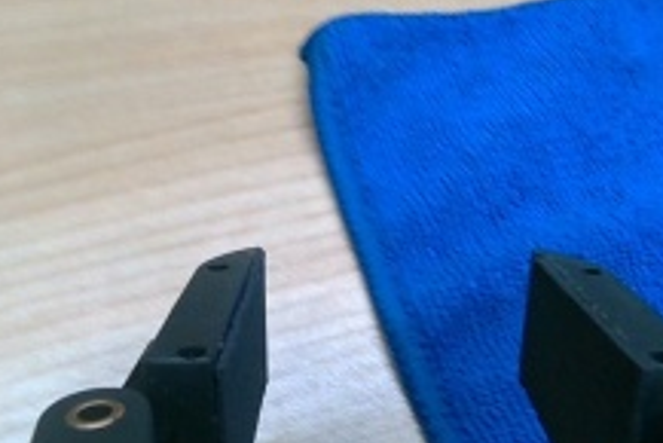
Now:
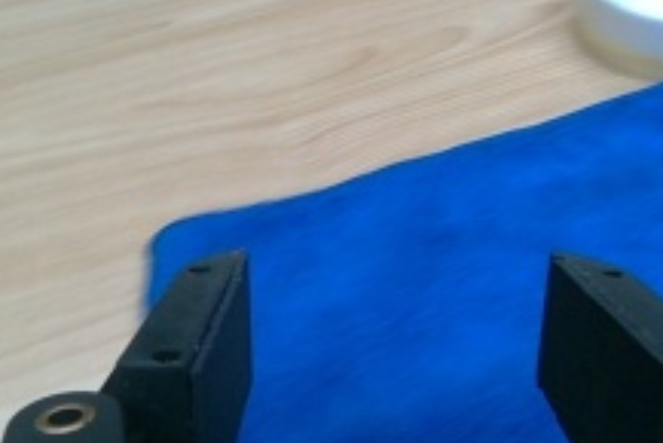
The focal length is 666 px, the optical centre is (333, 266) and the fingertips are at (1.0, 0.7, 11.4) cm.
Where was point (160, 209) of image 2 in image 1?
[307, 13]
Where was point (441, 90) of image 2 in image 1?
out of view
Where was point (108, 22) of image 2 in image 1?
out of view
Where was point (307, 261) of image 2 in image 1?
[475, 79]
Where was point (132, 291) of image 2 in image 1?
[290, 87]
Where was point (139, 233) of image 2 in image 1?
[288, 33]
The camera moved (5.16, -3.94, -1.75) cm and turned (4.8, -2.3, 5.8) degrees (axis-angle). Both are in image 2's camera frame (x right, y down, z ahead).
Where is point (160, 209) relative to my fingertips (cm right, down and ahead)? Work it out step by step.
Match in image 1: (307, 13)
Lens distortion: small
Corrected for the turn = (307, 13) rotated by (-4.8, 2.3, -5.8) degrees = (312, 78)
Disparity in x = 312 - 160 = 152 px
Pixels from centre = 312 - 333 = -21 px
Depth = (focal length * move right - pixels from centre * move ahead) / disparity = (666 * 5.16 - (-21) * (-1.75)) / 152 = (3436.56 - 36.75) / 152 = 3399.81 / 152 = 22.4 cm
Right of the camera = (x - centre x) * depth / focal length = (160 - 333) * 22.4 / 666 = -5.8 cm
Down from the camera = (y - centre y) * depth / focal length = (209 - 266) * 22.4 / 666 = -1.9 cm
Offset = (right, down, depth) - fingertips = (-5.8, -1.9, 22.4) - (1.0, 0.7, 11.4) = (-6.8, -2.6, 11.0) cm
If I closed now, would that point be between the fingertips? no
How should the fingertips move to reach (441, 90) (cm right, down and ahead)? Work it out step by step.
Match in image 1: out of view, so can't triangulate
Depth: about 26.0 cm
Right of the camera = (x - centre x) * depth / focal length = (441 - 333) * 26.0 / 666 = 4.2 cm
Down from the camera = (y - centre y) * depth / focal length = (90 - 266) * 26.0 / 666 = -6.9 cm
Offset = (right, down, depth) - fingertips = (4.2, -6.9, 26.0) - (1.0, 0.7, 11.4) = (3.2, -7.6, 14.6) cm
If I closed now, would that point be between the fingertips? no
